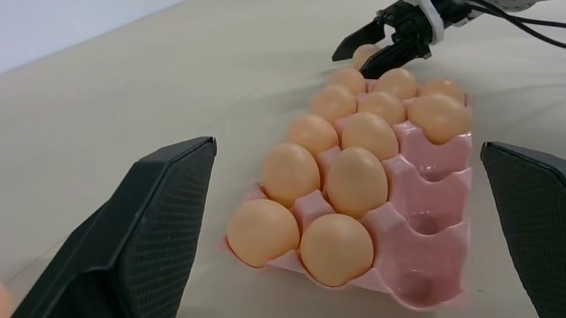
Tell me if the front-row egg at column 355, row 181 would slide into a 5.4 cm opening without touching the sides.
Yes.
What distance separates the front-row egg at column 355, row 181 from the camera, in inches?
9.5 in.
